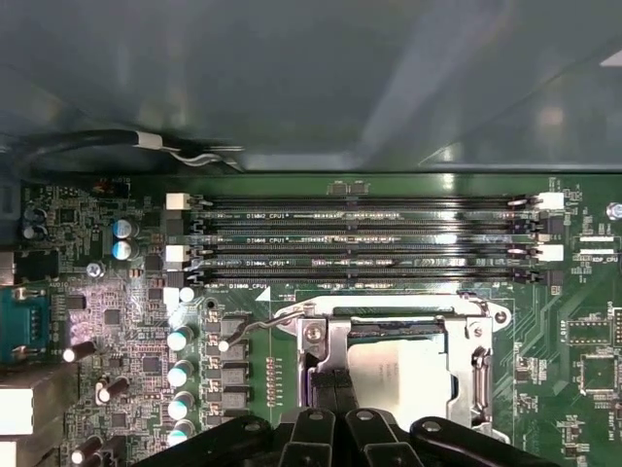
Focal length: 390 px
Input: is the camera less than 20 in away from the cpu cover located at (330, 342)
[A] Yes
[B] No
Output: A
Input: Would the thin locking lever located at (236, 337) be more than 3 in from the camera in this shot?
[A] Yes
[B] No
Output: A
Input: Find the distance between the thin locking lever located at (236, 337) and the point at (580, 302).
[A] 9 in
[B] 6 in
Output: B
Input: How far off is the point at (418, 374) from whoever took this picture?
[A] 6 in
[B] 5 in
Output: A
